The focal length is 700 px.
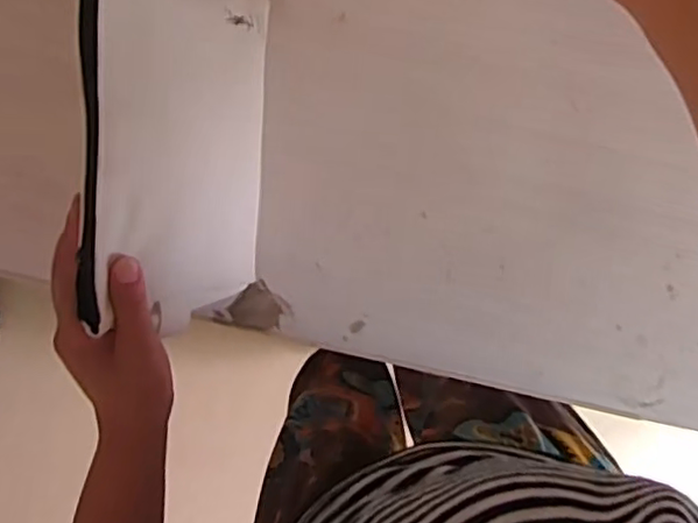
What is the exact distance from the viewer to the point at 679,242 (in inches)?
22.44

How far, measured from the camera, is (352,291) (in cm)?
58.8

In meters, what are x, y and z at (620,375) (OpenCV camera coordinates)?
(0.233, 0.098, 0.600)

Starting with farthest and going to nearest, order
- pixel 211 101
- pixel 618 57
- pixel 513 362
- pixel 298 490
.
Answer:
pixel 298 490 > pixel 513 362 > pixel 618 57 > pixel 211 101

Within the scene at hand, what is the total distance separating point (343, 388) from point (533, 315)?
1.638 ft

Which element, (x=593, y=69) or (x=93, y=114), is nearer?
(x=93, y=114)

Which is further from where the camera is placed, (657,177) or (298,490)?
(298,490)

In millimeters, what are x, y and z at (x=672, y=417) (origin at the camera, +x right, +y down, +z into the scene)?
(278, 134, 599)

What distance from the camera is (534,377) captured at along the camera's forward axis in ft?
1.990

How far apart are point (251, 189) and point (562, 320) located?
28.5cm

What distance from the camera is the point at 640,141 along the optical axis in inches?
22.04

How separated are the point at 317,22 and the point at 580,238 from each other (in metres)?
0.278

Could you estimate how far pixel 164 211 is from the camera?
461 mm

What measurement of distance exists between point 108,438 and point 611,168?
0.432 meters

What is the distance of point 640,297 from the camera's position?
0.585m

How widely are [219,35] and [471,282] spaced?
0.281m

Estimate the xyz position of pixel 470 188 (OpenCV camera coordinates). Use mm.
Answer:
(100, -60, 572)

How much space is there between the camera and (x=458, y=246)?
1.907ft

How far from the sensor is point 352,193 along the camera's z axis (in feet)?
1.896

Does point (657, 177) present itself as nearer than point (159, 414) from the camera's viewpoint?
No

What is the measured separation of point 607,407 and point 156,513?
377mm

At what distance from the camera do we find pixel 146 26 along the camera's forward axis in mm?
419

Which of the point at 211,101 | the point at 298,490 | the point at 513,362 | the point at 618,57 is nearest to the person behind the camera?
the point at 211,101
